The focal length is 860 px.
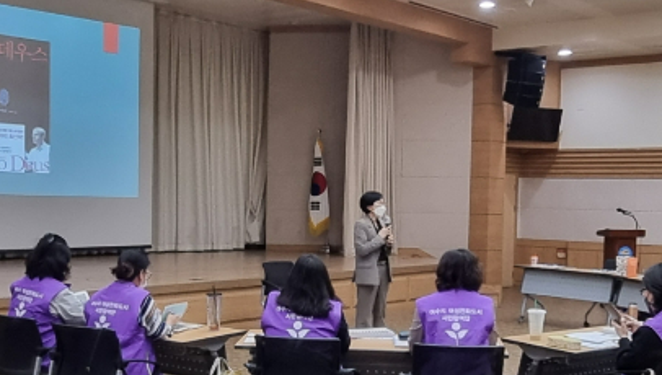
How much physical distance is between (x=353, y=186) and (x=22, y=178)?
14.3ft

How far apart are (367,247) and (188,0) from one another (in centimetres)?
566

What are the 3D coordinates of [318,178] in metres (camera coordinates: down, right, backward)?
(-0.13, -0.17, -12.95)

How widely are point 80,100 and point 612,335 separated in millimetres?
7699

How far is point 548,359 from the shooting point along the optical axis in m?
4.26

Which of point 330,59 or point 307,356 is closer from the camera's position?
point 307,356

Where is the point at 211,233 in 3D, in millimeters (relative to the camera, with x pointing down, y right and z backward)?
(709, -1799, -13236)

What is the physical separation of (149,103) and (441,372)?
8614 mm

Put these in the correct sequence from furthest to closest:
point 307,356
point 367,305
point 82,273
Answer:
point 82,273, point 367,305, point 307,356

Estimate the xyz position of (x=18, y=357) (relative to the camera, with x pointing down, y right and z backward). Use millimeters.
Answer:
(914, -1663, -4728)

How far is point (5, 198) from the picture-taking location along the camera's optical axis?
10191 mm

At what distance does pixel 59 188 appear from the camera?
34.6 feet

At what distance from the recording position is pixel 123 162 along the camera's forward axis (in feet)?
36.9

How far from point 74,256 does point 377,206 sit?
505 cm

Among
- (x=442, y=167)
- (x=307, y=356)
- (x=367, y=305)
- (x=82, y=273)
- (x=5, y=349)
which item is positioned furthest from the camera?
(x=442, y=167)

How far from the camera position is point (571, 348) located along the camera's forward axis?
441 centimetres

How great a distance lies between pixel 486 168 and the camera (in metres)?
12.0

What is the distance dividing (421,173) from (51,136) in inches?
198

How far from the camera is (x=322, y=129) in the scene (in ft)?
43.4

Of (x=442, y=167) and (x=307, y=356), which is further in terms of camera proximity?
(x=442, y=167)

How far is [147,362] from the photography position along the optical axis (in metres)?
4.46

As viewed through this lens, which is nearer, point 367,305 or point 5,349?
point 5,349

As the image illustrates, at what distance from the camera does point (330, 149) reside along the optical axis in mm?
13189
